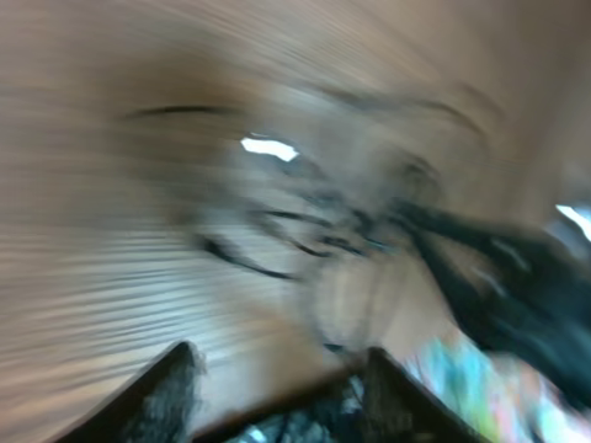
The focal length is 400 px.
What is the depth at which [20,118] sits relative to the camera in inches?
6.99

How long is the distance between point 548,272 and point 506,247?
2.5cm

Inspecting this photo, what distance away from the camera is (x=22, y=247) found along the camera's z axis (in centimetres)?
20.1

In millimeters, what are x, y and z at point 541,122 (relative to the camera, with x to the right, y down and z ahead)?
(387, -157, 637)

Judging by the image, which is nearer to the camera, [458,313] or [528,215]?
[458,313]

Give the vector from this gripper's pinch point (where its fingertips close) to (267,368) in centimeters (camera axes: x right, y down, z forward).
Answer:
(-2.5, 11.7, 31.4)

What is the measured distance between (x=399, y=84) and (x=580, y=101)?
22.57 inches

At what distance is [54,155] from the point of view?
19.3 cm

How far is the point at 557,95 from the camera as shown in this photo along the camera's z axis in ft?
2.088

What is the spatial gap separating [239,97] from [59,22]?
10.5 cm

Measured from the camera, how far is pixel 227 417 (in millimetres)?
396

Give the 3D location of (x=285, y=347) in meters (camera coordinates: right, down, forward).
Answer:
(-0.011, 0.131, 0.413)

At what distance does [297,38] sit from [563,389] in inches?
10.19

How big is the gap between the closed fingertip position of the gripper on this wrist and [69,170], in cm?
16.6

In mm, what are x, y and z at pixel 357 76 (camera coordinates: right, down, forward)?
(49, -114, 316)

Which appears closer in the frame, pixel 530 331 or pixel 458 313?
pixel 530 331

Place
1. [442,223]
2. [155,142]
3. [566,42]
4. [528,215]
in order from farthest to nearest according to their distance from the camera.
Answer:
[528,215], [566,42], [442,223], [155,142]

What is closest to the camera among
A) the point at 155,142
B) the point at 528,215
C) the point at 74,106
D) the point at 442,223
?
the point at 74,106

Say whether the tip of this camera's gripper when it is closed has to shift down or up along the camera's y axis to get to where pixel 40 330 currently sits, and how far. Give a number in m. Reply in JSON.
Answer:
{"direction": "down", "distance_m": 0.029}

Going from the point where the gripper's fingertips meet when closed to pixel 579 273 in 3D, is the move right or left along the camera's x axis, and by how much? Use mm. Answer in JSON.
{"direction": "right", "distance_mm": 158}

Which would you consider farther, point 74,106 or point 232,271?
point 232,271

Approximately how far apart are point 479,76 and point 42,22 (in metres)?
0.424

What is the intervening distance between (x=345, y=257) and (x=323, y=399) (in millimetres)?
205

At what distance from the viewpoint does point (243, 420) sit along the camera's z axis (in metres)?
0.420

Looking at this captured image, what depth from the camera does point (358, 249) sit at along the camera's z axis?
0.430 m

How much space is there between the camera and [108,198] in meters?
0.222

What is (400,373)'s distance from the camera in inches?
3.02
